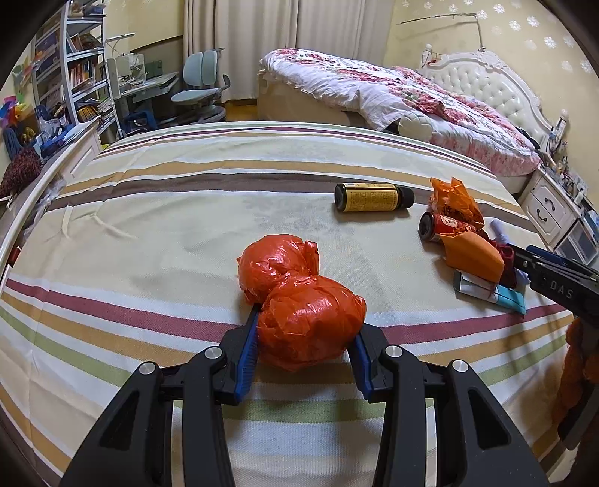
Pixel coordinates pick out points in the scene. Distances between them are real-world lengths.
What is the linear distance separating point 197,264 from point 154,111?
2.77m

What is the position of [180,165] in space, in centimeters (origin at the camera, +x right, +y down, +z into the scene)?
(-14.0, -9.9, 22.4)

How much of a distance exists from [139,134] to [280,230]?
37.8 centimetres

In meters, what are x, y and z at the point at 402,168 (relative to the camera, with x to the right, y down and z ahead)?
(0.123, -0.103, 0.252)

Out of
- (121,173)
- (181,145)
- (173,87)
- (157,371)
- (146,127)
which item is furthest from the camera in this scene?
(173,87)

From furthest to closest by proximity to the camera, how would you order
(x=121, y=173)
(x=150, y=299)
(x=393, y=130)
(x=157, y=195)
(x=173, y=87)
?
(x=173, y=87)
(x=393, y=130)
(x=121, y=173)
(x=157, y=195)
(x=150, y=299)

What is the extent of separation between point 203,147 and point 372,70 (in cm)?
211.8

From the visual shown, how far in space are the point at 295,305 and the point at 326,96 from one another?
828mm

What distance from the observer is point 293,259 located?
0.11 m

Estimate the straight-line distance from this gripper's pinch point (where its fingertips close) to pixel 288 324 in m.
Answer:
0.05

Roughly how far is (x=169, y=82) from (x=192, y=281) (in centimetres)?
218.0

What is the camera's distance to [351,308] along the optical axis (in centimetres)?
9.3

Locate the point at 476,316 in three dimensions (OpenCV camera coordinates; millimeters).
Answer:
(129, 48, 130)

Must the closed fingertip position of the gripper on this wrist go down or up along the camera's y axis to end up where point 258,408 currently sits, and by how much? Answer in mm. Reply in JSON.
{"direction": "down", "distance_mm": 43}

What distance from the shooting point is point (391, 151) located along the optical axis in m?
0.28

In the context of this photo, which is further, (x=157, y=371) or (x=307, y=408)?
(x=307, y=408)

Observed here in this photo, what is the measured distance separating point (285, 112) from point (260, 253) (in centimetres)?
152.8

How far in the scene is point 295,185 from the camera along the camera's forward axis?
208 mm

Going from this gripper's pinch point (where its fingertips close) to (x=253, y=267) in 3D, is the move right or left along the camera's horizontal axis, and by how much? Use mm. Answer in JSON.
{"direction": "left", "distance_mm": 23}

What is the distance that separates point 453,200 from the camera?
16.4 cm

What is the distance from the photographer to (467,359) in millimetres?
110

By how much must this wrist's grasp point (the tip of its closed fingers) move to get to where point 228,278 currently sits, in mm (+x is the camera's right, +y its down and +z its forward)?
(-46, -18, 10)

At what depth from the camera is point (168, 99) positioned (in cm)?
175.5

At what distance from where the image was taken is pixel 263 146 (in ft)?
0.84

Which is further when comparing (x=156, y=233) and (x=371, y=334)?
(x=156, y=233)

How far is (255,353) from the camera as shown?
0.297 feet

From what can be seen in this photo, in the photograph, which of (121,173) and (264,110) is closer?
(121,173)
